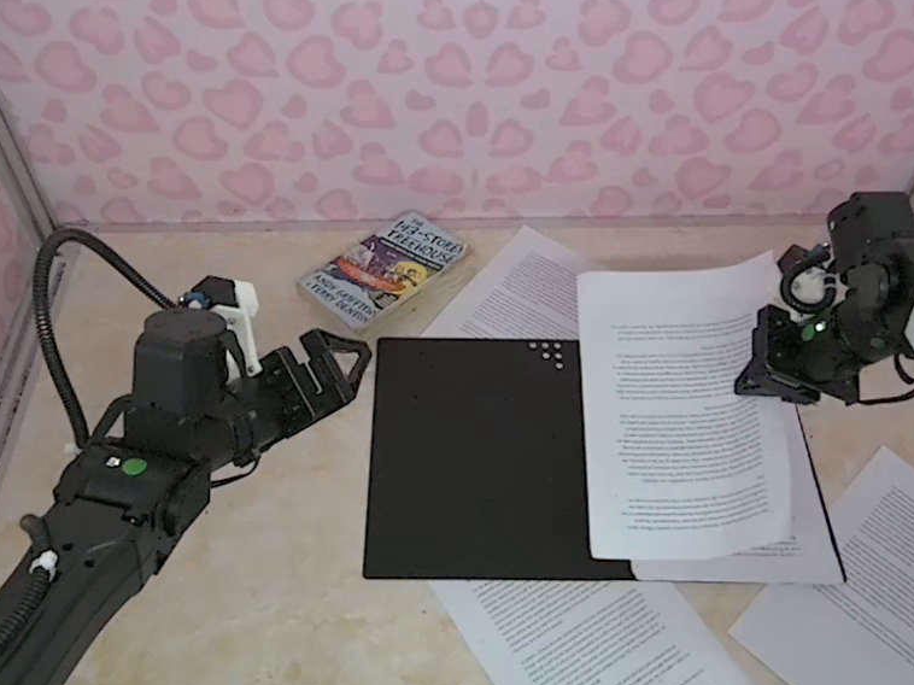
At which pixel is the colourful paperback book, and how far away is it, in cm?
(390, 265), 115.9 cm
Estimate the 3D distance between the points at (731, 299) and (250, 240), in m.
0.638
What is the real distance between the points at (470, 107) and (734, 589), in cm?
63.1
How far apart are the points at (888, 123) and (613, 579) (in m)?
0.691
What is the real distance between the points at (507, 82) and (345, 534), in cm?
56.7
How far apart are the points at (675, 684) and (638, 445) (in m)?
0.223
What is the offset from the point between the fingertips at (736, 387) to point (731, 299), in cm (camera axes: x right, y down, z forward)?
1.4, -8.6, 5.5
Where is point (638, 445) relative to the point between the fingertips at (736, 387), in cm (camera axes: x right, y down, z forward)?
-9.5, 5.7, 0.1
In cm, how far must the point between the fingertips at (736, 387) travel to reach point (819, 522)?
20.2
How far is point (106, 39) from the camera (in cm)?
105.1
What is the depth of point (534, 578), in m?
0.918
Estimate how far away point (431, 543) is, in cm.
93.6
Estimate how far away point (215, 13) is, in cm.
102.5
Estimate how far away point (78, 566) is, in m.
0.521
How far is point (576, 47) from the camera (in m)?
1.069
